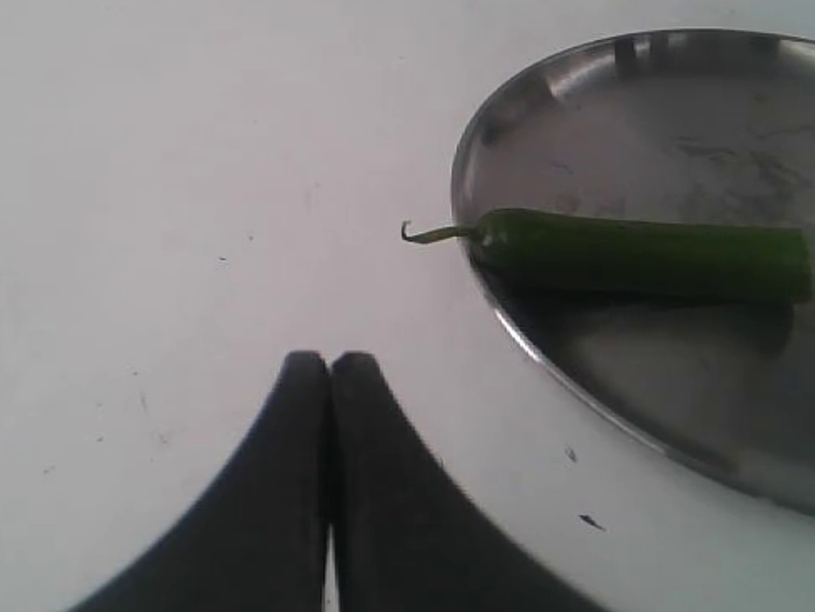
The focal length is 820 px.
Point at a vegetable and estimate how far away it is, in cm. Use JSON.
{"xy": [534, 247], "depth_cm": 28.2}
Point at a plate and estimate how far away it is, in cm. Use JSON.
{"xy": [672, 125], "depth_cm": 37.3}
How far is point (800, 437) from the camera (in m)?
0.248
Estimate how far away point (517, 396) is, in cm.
26.3
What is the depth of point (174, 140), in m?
0.372
